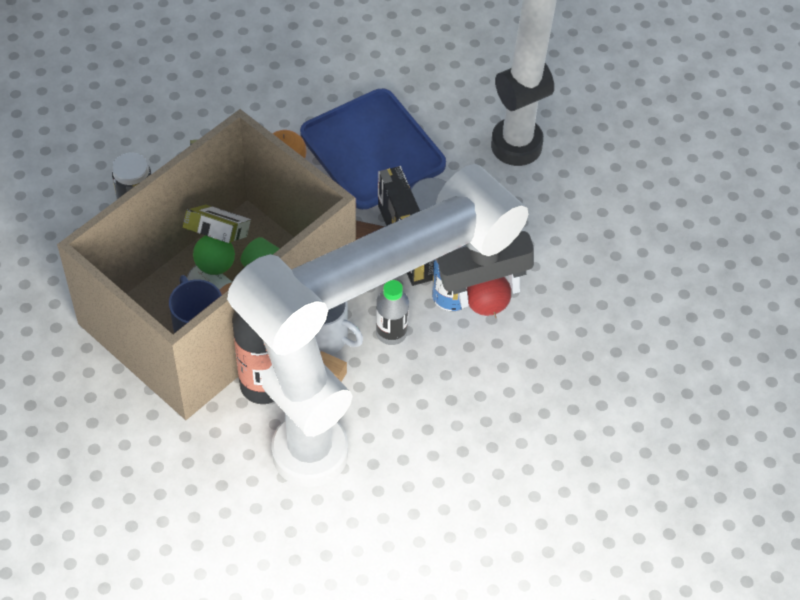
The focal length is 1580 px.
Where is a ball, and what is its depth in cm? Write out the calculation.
Pixel: (213, 255)
Edges: (193, 251), (232, 261)
Size in the image = sqrt((232 - 193)^2 + (261 - 251)^2) = 40 px
True size: about 6.4 cm
Distance = focal length * true size / size in the image = 1580 * 6.4 / 40 = 252.8 cm
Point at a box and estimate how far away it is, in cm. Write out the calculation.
Pixel: (216, 223)
Edges: (186, 213), (247, 233)
Size in the image = sqrt((247 - 186)^2 + (233 - 213)^2) = 64 px
True size: about 10.4 cm
Distance = focal length * true size / size in the image = 1580 * 10.4 / 64 = 256.8 cm
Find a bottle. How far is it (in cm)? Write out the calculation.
Pixel: (392, 314)
Edges: (376, 312), (408, 312)
Size in the image = 408 - 376 = 32 px
True size: about 5.1 cm
Distance = focal length * true size / size in the image = 1580 * 5.1 / 32 = 251.8 cm
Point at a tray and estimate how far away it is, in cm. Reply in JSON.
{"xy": [371, 144], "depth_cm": 279.9}
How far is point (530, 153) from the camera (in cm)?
275.9
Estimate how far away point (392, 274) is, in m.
2.12
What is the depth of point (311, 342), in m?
2.13
